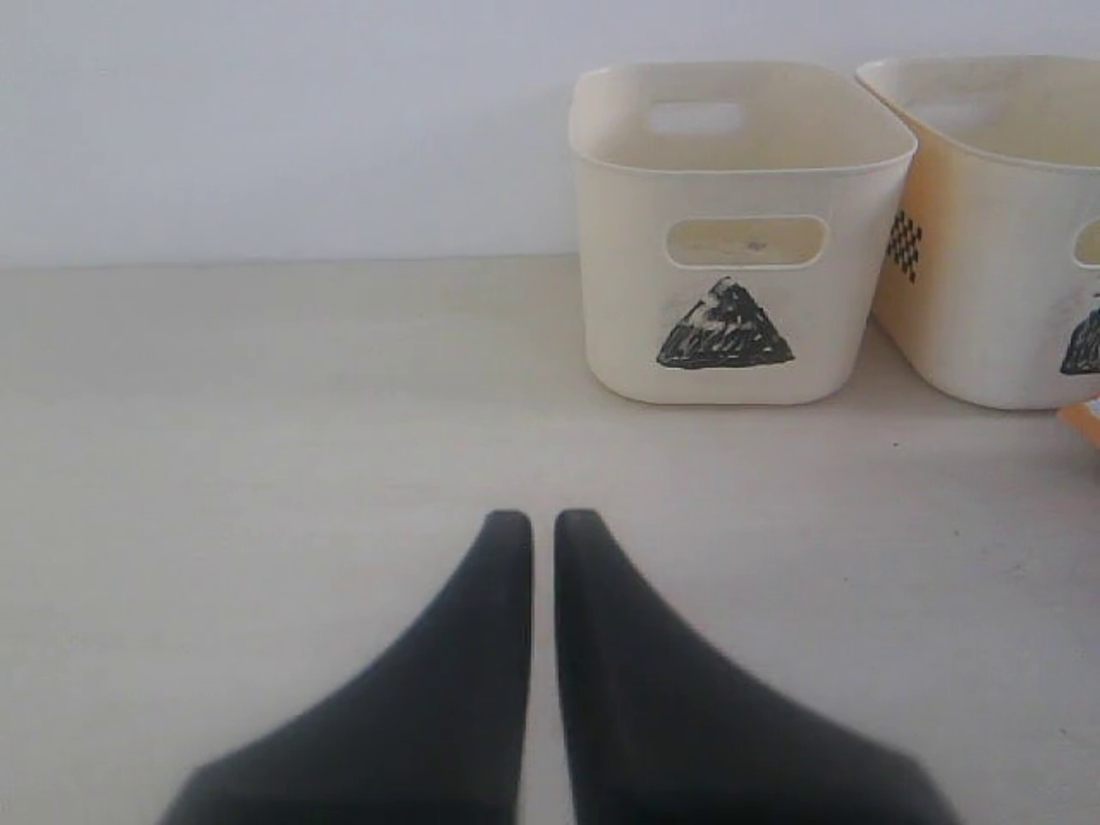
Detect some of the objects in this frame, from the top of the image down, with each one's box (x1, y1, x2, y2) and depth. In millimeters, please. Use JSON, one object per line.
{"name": "white plastic bin", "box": [858, 57, 1100, 409], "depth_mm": 448}
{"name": "white plastic bin", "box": [571, 62, 916, 404], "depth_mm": 414}

